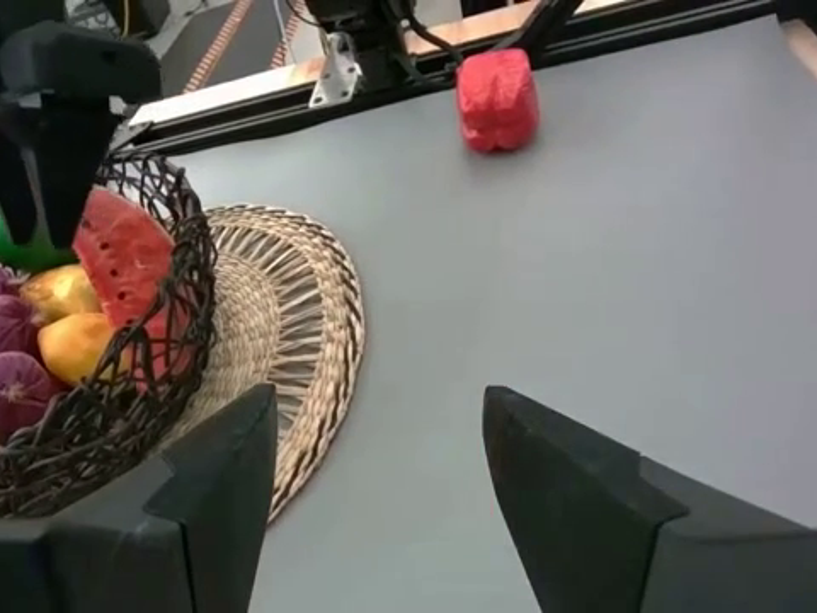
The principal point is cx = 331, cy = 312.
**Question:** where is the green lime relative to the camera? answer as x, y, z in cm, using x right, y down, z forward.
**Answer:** (-23.3, -3.9, 42.7)

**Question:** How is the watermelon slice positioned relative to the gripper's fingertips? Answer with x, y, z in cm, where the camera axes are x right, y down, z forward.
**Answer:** (-14.0, -6.0, 23.7)

